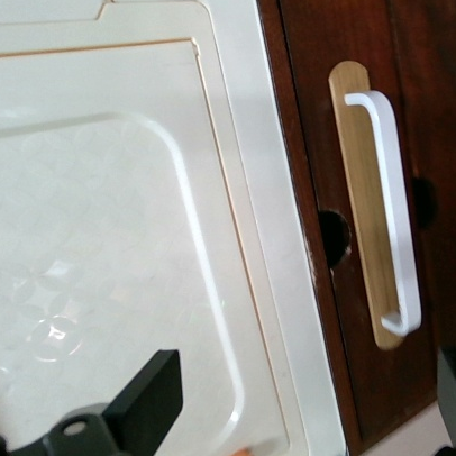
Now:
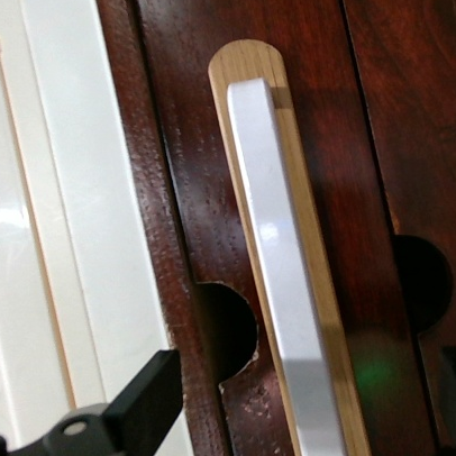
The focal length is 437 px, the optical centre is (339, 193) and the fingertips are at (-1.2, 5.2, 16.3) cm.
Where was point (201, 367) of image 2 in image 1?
[323, 261]
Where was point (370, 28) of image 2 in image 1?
[407, 58]
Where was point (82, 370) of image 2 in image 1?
[256, 269]
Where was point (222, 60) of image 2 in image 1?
[338, 72]
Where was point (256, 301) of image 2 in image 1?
[350, 219]
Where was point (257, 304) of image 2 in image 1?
[351, 221]
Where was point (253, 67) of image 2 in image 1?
[354, 79]
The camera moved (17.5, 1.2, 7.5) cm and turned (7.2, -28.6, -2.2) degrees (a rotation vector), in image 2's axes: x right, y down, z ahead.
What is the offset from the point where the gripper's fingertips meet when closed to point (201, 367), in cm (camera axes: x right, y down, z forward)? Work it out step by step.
Match in image 1: (323, 261)
Lens distortion: small
Without the rotation = (323, 261) rotated by (-7.2, 28.6, 2.2) degrees = (556, 335)
Parallax in x = 556 − 201 = 355 px
Pixels from centre = 556 − 339 = 217 px
Depth = (focal length × move right − pixels from centre × move ahead) ÷ parallax = (437 × 17.5 − 217 × 7.5) ÷ 355 = (7647.5 − 1627.5) ÷ 355 = 6020 ÷ 355 = 17.0 cm
Right of the camera = (x − centre x) × depth ÷ focal length = (201 − 339) × 17.0 ÷ 437 = -5.4 cm
Down from the camera = (y − centre y) × depth ÷ focal length = (367 − 193) × 17.0 ÷ 437 = 6.8 cm
Offset = (right, down, depth) − fingertips = (-5.4, 6.8, 17.0) − (-1.2, 5.2, 16.3) = (-4.2, 1.6, 0.7) cm
Between the fingers? maybe
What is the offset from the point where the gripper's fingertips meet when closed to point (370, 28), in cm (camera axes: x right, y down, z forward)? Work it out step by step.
Match in image 1: (407, 58)
Lens distortion: small
Without the rotation = (407, 58) rotated by (-7.2, 28.6, 2.2) degrees = (672, 100)
Parallax in x = 672 − 370 = 302 px
Pixels from centre = 672 − 339 = 333 px
Depth = (focal length × move right − pixels from centre × move ahead) ÷ parallax = (437 × 17.5 − 333 × 7.5) ÷ 302 = (7647.5 − 2497.5) ÷ 302 = 5150 ÷ 302 = 17.1 cm
Right of the camera = (x − centre x) × depth ÷ focal length = (370 − 339) × 17.1 ÷ 437 = 1.2 cm
Down from the camera = (y − centre y) × depth ÷ focal length = (28 − 193) × 17.1 ÷ 437 = -6.5 cm
Offset = (right, down, depth) − fingertips = (1.2, -6.5, 17.1) − (-1.2, 5.2, 16.3) = (2.4, -11.7, 0.8) cm
Between the fingers? no
